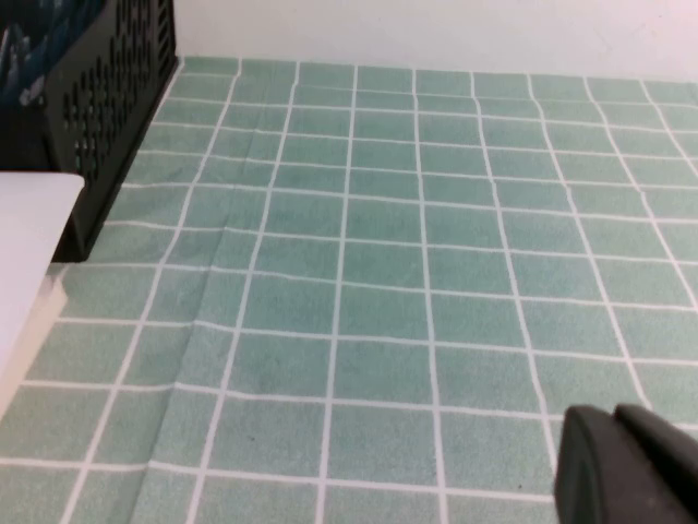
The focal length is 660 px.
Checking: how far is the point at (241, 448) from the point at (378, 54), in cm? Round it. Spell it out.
thirty-seven centimetres
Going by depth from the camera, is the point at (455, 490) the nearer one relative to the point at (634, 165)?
yep
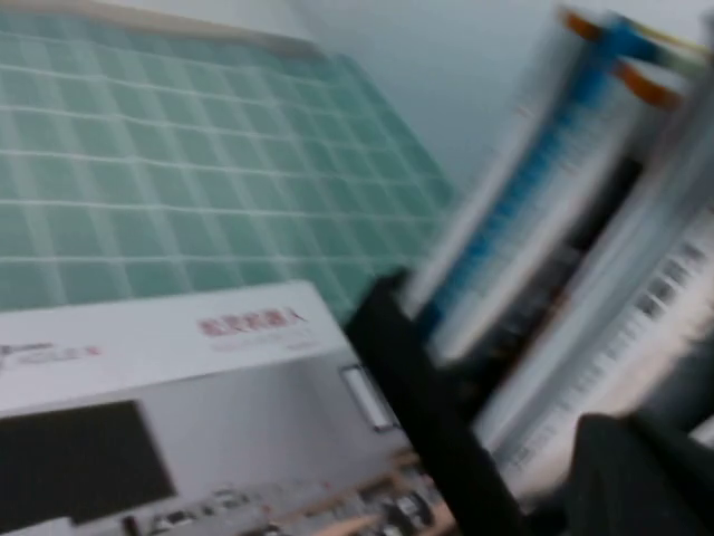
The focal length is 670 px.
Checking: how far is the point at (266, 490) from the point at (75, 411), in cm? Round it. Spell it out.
nine centimetres
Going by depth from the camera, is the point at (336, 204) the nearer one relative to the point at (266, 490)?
nope
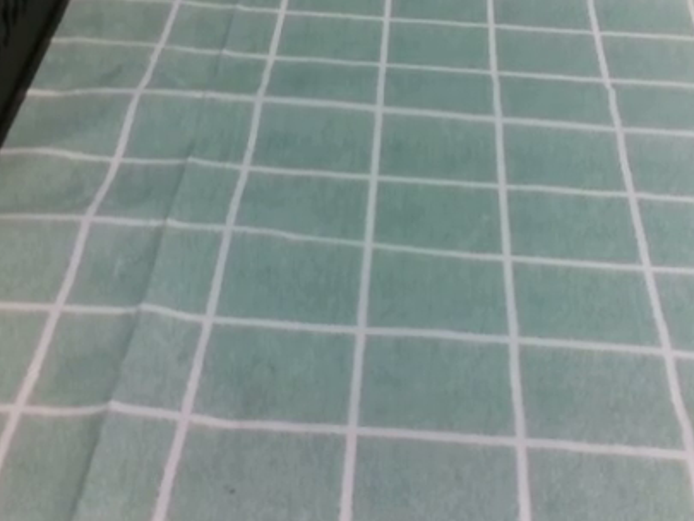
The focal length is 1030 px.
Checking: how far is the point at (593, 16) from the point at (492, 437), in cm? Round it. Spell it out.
twenty-four centimetres
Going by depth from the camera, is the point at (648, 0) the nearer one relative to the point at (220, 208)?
nope
